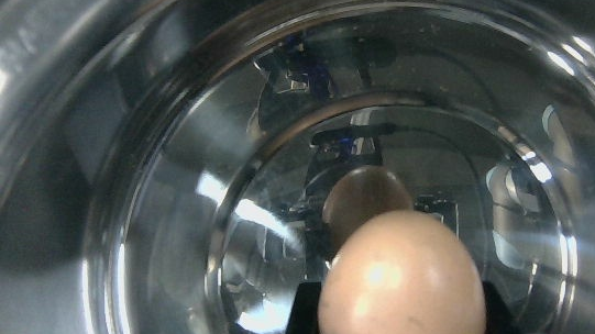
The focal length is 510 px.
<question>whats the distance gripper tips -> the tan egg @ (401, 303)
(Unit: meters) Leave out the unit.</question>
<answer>0.056</answer>
